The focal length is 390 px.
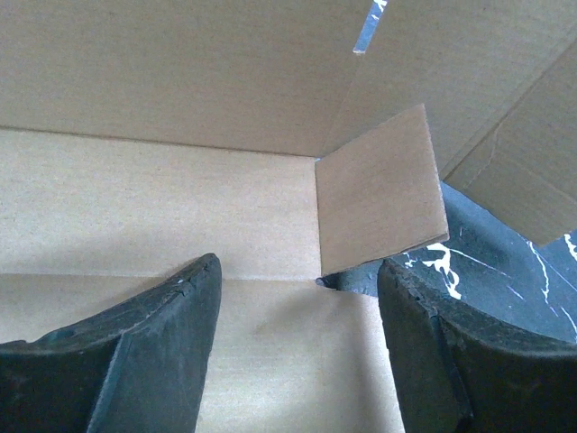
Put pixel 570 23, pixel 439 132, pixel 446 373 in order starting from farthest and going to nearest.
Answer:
1. pixel 439 132
2. pixel 570 23
3. pixel 446 373

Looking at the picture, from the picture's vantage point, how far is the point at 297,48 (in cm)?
13.5

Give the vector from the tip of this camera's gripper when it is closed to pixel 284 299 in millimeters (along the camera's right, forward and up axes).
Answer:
(-5, 5, -14)

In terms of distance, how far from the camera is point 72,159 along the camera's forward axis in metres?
0.161

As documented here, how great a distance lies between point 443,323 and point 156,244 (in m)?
0.111

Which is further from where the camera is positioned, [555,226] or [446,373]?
[555,226]

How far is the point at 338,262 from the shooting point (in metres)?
0.157

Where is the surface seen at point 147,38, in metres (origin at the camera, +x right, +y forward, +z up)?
(-0.047, 0.131, 0.059)

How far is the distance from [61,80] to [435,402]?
15.7cm

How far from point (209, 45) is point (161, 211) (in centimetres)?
6.6

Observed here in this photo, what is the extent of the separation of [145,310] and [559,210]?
185mm

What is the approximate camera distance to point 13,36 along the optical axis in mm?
129

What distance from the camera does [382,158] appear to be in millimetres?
154

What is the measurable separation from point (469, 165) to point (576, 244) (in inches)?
3.18

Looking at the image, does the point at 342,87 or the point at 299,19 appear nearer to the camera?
the point at 299,19

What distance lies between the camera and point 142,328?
0.082 metres

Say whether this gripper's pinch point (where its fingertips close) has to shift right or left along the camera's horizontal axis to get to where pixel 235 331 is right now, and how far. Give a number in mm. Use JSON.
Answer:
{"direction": "left", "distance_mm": 23}

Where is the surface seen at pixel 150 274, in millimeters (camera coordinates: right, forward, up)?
(-52, 147, -22)

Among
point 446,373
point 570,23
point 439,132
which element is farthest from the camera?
point 439,132

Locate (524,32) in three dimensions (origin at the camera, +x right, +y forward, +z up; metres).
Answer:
(0.081, 0.129, 0.063)

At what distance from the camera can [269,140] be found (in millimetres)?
175

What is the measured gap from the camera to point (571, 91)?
0.464 ft

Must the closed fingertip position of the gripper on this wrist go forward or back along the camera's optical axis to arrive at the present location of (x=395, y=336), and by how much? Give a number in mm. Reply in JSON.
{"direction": "back", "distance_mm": 31}

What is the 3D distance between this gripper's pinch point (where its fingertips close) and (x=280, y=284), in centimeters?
1.3

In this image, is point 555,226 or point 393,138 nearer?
point 393,138

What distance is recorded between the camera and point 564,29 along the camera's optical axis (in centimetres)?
12.8
